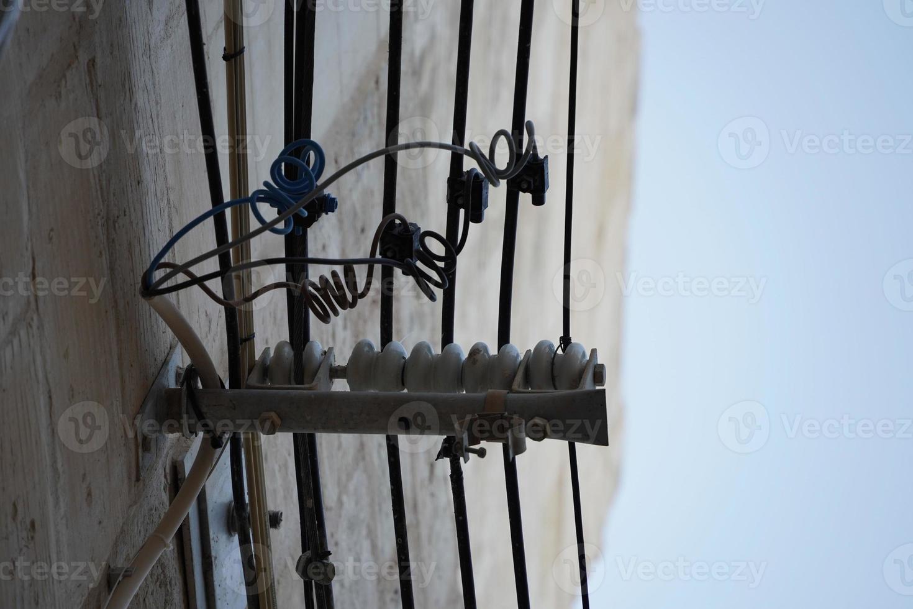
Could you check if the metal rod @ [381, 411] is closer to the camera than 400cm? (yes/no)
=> yes
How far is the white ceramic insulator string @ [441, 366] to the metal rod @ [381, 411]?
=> 12cm
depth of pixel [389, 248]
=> 169cm
